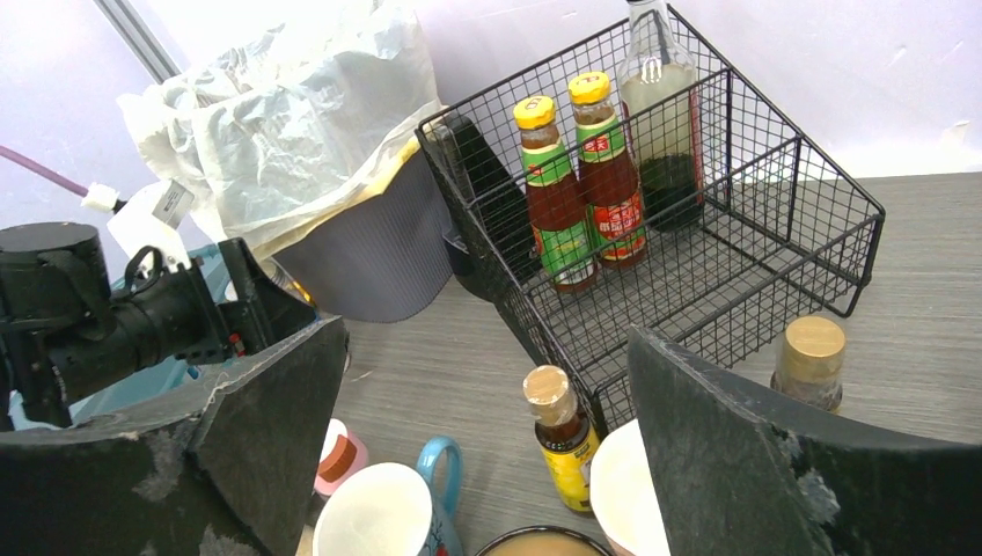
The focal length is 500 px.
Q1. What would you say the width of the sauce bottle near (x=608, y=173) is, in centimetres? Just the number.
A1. 4.6

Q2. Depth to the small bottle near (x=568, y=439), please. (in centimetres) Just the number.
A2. 31.4

